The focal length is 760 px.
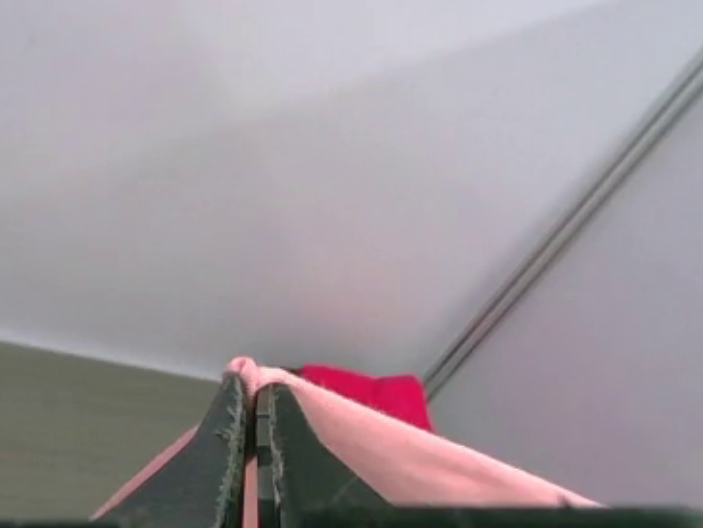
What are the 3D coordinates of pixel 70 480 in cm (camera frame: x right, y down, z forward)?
(-31.6, 24.4, 80.9)

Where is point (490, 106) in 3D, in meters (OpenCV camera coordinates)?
(0.177, -0.203, 1.009)

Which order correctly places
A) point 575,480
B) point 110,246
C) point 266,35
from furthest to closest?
point 575,480 → point 110,246 → point 266,35

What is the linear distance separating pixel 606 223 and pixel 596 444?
1.054 ft

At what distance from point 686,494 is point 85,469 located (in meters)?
0.73

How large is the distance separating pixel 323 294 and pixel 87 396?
37.2 cm

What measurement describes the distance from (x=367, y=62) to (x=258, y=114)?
0.464 feet

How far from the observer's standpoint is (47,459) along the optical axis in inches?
32.06

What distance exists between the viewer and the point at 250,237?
1000 mm

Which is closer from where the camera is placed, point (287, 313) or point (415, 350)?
point (287, 313)

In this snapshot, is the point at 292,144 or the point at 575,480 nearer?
the point at 292,144

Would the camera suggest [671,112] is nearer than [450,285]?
Yes

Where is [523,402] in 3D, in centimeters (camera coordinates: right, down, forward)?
(26.2, 21.4, 118.7)

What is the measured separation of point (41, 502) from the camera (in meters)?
0.77

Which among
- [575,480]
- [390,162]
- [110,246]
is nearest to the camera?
[110,246]

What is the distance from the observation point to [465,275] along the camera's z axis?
120.5 cm

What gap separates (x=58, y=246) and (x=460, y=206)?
0.56m

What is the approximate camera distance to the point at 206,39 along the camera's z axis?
807 mm

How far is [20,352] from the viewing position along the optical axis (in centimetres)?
91.9

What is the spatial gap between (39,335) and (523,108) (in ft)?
2.33

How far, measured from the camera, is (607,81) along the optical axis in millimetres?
1052

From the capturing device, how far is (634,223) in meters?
1.12

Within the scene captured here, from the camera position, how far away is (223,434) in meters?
0.10
